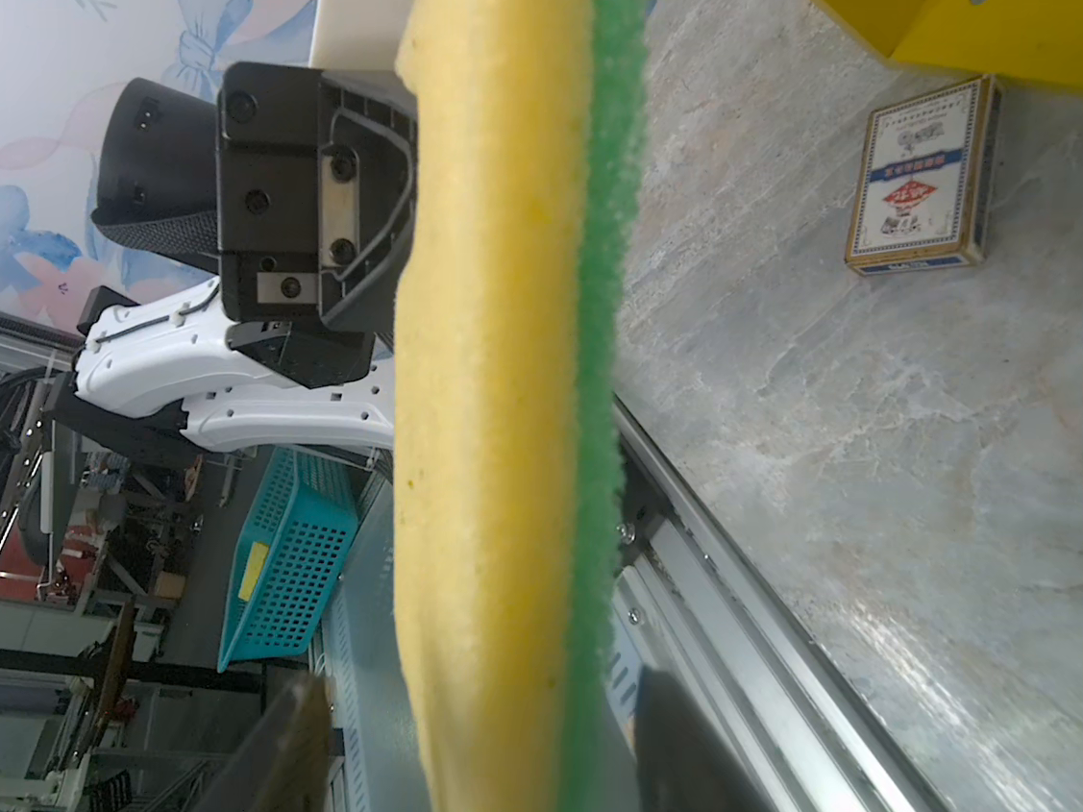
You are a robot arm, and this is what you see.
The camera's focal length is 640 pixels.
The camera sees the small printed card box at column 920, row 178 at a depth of 33 cm.
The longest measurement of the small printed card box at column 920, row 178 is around 9 cm.
